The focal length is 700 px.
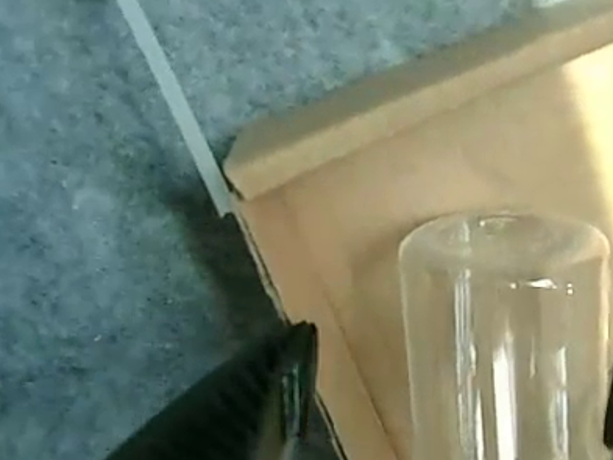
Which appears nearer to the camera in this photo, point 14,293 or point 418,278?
point 418,278

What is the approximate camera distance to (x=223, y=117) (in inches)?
6.05

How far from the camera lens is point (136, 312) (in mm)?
169

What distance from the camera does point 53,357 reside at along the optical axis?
0.172m

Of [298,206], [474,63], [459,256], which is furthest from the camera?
[298,206]

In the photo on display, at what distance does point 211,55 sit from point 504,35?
61mm

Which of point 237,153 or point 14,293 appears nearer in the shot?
point 237,153

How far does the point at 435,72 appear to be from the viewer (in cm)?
12.2

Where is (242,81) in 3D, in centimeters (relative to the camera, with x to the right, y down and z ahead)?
(-1.4, -3.2, 15.1)

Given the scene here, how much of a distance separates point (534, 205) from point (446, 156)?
0.024 m

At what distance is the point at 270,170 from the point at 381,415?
0.087 m

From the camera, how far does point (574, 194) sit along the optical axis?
157 mm

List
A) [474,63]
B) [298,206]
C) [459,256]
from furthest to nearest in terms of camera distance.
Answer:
[298,206] → [459,256] → [474,63]

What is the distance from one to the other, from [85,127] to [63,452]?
8.1 cm

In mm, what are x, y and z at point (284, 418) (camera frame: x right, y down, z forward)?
(-3, 30, 112)

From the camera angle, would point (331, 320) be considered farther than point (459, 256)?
Yes

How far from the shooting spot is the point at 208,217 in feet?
0.528

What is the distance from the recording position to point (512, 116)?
151mm

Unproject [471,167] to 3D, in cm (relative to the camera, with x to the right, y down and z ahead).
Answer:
(3.7, -1.4, 15.5)

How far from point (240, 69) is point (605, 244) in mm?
92

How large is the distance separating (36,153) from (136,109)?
24mm

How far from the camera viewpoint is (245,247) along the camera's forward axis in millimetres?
163

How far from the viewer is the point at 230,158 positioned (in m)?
0.121
